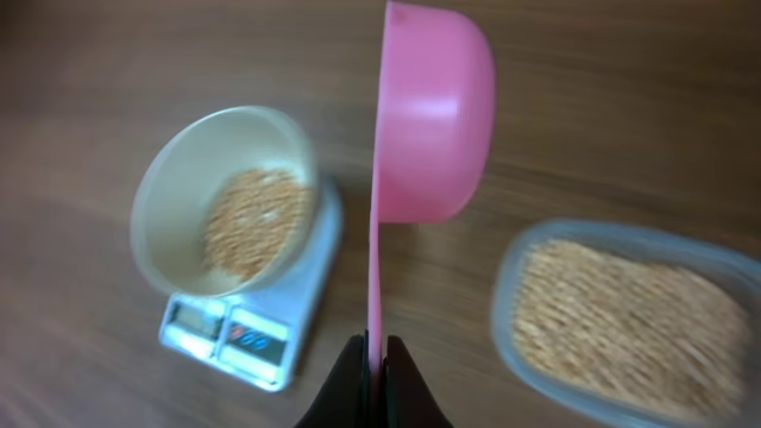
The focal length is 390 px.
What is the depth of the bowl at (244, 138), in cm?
34.7
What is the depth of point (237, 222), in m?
0.37
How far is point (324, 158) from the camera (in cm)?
42.4
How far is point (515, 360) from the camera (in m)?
0.25
